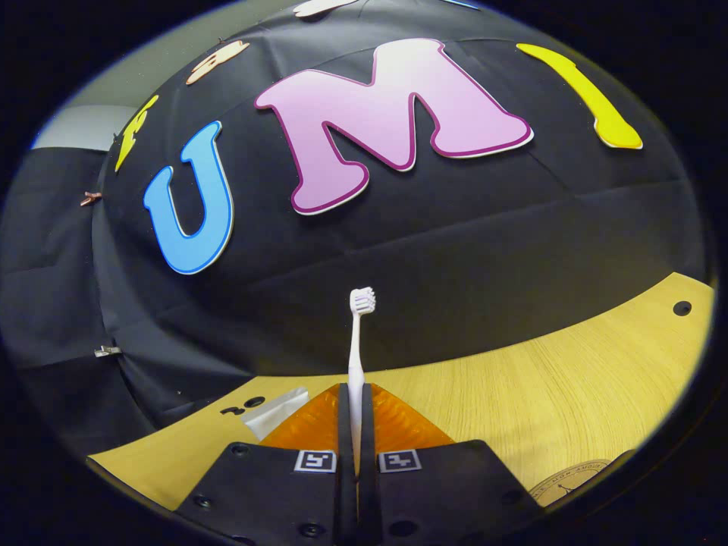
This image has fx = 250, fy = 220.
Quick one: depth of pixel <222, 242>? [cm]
~39.5 cm
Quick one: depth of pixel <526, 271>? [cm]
~29.4 cm
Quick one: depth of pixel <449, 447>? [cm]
~6.1 cm
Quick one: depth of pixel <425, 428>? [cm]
~8.3 cm
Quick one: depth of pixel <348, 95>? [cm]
~27.3 cm
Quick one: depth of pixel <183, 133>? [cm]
~34.6 cm
